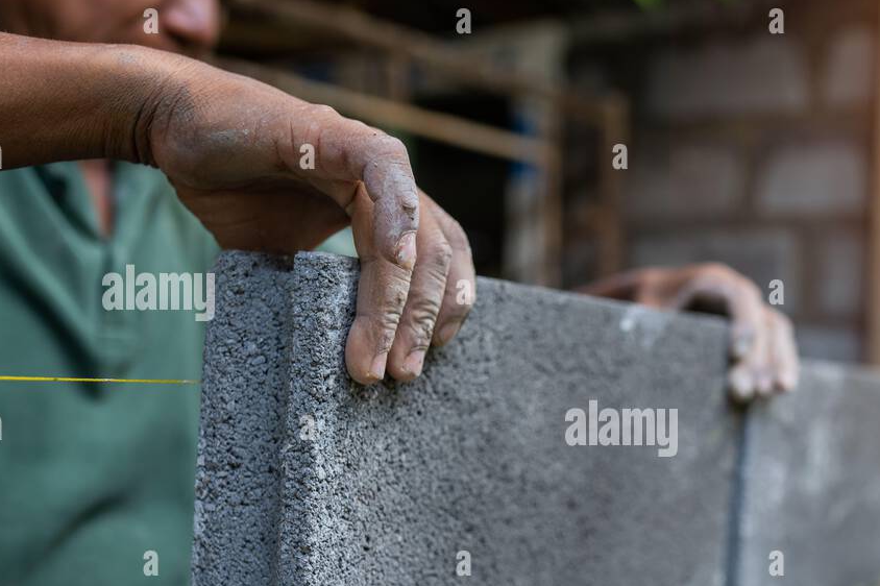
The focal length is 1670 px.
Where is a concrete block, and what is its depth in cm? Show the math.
Position in the image: (441, 497)
Edges: (197, 558), (734, 429)
Apparent size = sqrt((734 - 197)^2 + (558 - 429)^2) = 552 px
Physical size ≈ 25.0 cm
Depth = focal length * physical size / apparent size = 1670 * 25.0 / 552 = 75.6 cm
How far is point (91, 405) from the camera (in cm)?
90.9
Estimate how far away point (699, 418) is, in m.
0.917
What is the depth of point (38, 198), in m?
0.909
